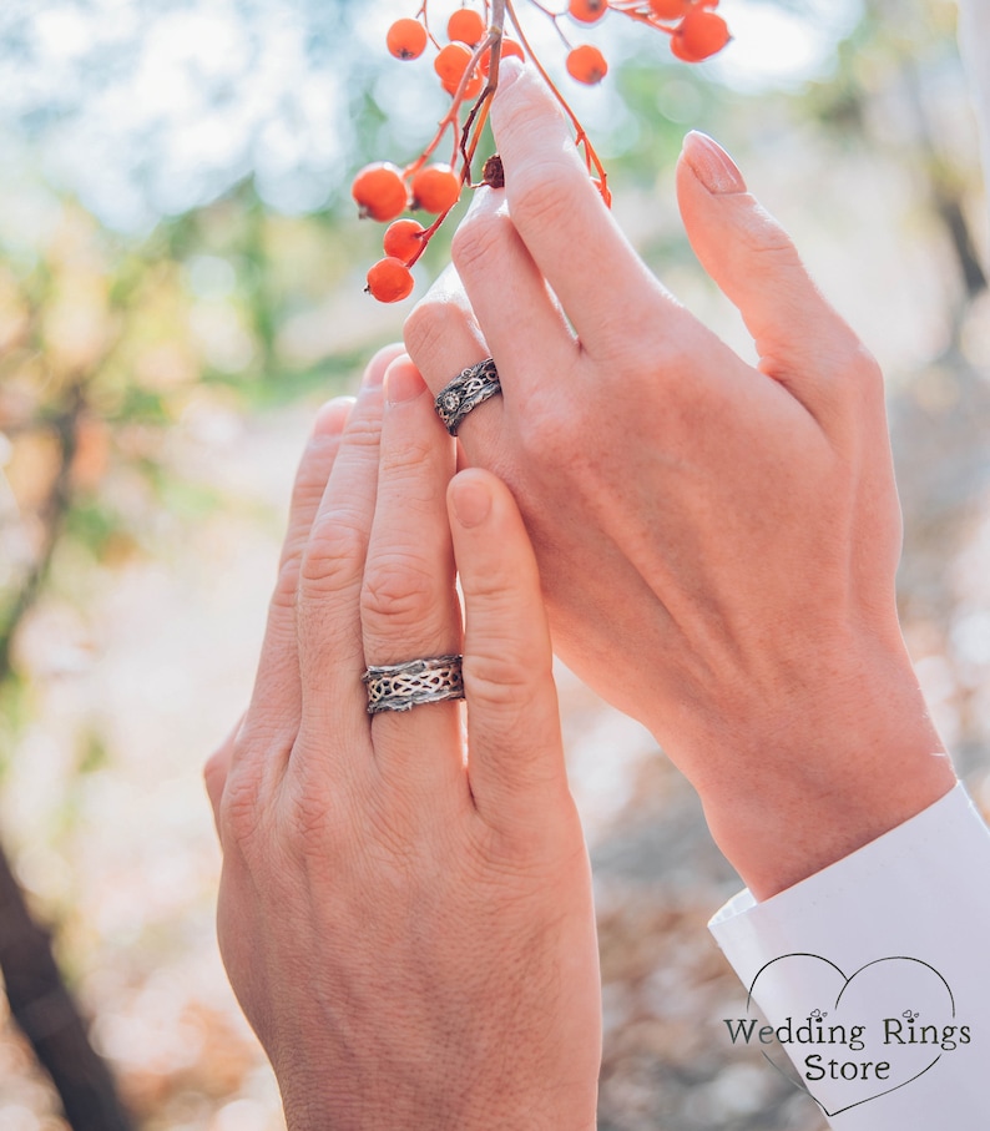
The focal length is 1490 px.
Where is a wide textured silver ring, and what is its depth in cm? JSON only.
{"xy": [413, 683], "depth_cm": 33.0}
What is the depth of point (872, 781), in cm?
31.6
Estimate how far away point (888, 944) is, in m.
0.32
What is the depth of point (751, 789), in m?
0.32
